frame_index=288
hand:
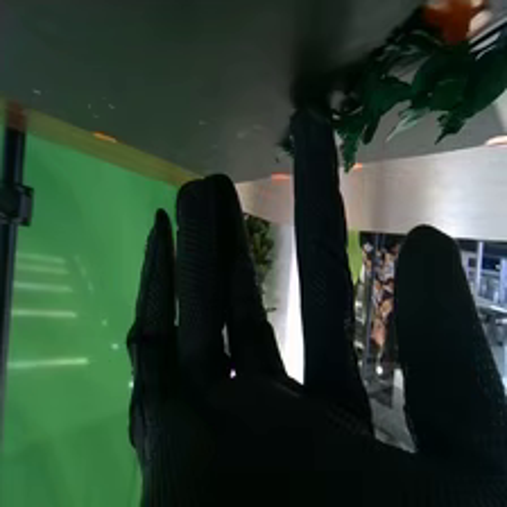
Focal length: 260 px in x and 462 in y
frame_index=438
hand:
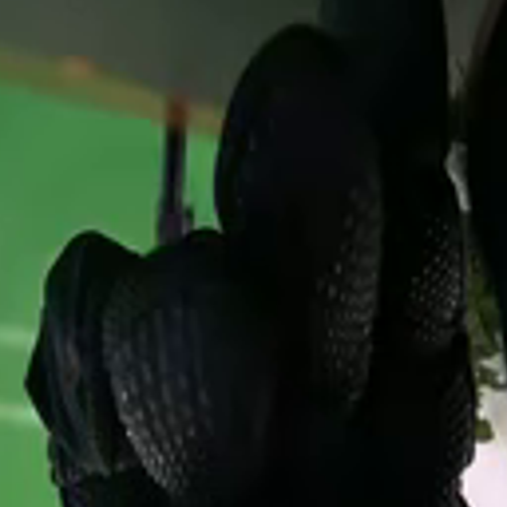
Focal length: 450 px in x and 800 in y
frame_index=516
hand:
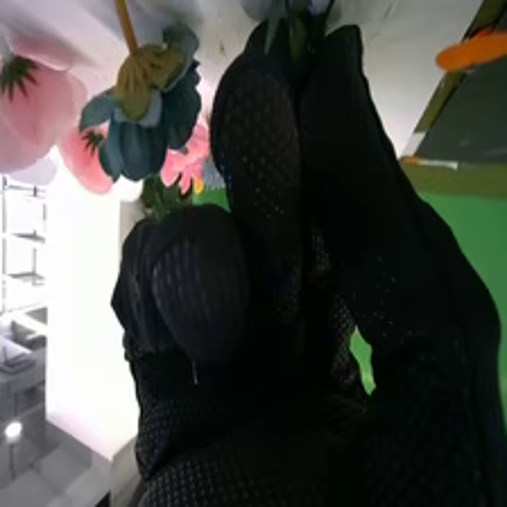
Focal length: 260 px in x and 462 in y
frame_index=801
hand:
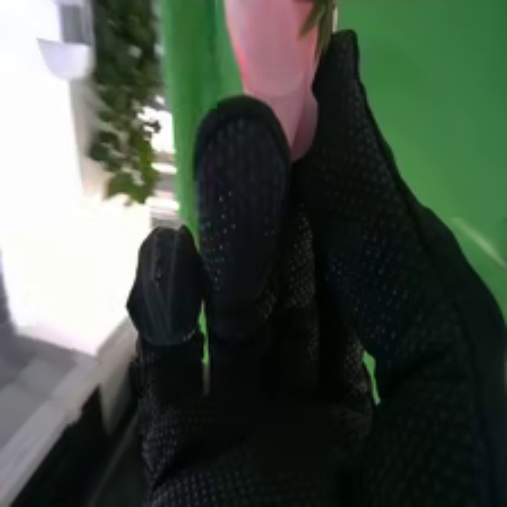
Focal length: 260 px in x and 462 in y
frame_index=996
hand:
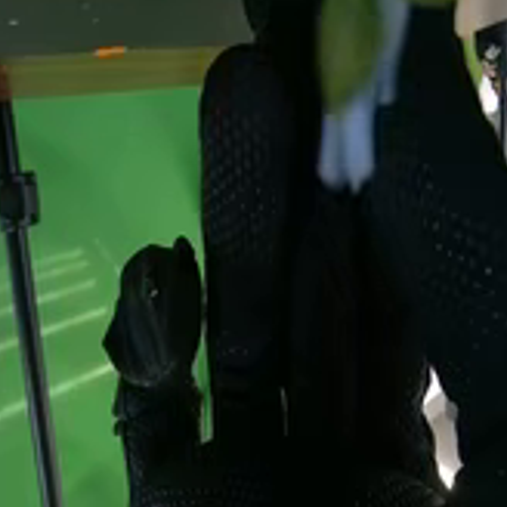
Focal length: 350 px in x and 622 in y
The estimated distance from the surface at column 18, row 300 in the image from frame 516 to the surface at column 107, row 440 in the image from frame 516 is 230.0 cm.
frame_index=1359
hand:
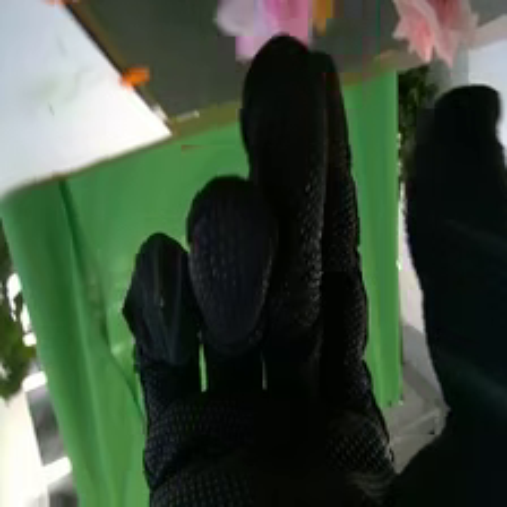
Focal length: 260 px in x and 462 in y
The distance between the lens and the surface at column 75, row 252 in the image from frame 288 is 100.1 cm.
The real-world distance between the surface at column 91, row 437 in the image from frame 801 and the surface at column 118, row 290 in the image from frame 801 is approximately 85.3 cm.
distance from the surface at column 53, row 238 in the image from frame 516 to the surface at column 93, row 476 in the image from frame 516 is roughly 140.2 cm
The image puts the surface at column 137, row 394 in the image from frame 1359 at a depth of 132.2 cm.
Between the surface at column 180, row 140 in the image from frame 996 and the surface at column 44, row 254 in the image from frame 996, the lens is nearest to the surface at column 44, row 254 in the image from frame 996.
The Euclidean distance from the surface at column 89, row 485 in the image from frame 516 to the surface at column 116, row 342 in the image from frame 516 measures 84.9 cm.
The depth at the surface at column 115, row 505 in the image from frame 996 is 117.5 cm.
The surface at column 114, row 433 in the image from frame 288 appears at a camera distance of 114.3 cm.
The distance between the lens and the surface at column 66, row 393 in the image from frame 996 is 107.6 cm.
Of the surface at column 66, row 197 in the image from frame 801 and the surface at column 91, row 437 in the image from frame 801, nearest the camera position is the surface at column 66, row 197 in the image from frame 801.
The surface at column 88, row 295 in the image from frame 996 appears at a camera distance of 109.5 cm.
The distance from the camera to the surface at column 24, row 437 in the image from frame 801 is 219.0 cm.
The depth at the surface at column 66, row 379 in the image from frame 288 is 100.6 cm.
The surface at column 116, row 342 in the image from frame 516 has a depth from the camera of 238.4 cm.
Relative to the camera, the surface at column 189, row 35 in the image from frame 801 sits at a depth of 113.9 cm.
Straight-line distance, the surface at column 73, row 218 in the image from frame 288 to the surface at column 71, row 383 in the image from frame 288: 37.3 cm.
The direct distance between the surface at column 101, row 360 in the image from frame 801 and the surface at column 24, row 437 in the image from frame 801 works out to 63.8 cm.
